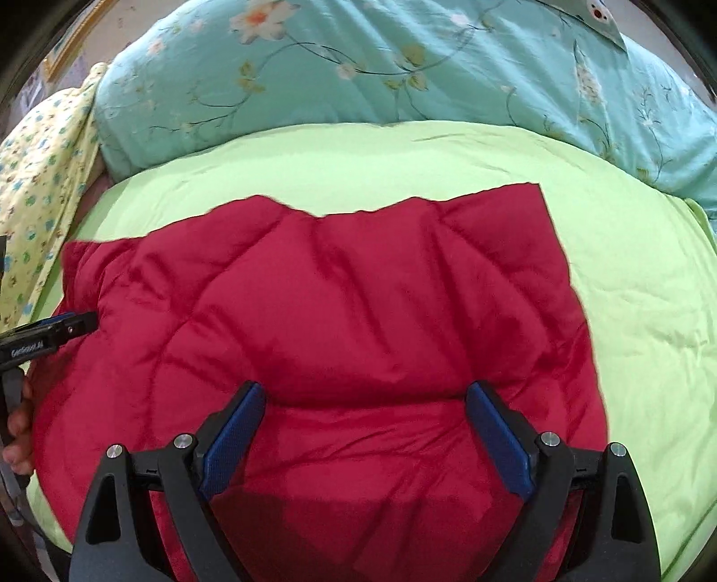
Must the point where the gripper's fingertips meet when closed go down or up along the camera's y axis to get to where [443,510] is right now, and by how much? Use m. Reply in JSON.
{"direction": "down", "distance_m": 0.040}

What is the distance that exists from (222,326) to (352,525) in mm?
99

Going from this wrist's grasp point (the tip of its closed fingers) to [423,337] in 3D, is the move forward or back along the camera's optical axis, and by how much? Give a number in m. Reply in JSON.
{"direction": "back", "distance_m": 0.020}

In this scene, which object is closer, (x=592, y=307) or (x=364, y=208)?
(x=592, y=307)

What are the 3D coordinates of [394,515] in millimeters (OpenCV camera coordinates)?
(12, 78, 81)

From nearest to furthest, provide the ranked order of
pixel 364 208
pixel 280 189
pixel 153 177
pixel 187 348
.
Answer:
pixel 187 348 → pixel 364 208 → pixel 280 189 → pixel 153 177

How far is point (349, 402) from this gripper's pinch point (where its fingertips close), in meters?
0.022

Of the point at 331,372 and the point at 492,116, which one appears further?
the point at 492,116

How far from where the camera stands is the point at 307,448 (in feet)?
0.323

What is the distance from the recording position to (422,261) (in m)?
0.116

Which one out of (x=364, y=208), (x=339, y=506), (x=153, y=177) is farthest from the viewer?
(x=153, y=177)

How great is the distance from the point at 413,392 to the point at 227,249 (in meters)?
0.112

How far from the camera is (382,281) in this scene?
4.52 inches

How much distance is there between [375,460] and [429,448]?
0.87 inches

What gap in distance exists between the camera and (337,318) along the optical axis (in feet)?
0.364

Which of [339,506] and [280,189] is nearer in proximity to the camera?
[339,506]

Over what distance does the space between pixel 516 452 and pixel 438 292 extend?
7.1 centimetres

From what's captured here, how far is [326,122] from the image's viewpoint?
1.258ft

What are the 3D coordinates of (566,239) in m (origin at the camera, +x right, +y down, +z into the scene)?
(0.210, -0.069, 0.224)

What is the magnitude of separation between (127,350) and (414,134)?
415 mm

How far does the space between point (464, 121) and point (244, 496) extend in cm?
49.5

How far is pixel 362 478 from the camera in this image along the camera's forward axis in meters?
0.090

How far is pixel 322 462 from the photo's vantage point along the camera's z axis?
95 millimetres

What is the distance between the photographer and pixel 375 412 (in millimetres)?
108

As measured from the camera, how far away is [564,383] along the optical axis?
0.097 metres

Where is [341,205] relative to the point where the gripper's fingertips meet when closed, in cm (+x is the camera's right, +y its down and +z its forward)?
(-2.5, -14.7, 16.0)

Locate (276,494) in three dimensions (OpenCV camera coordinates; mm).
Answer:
(-34, 74, 87)
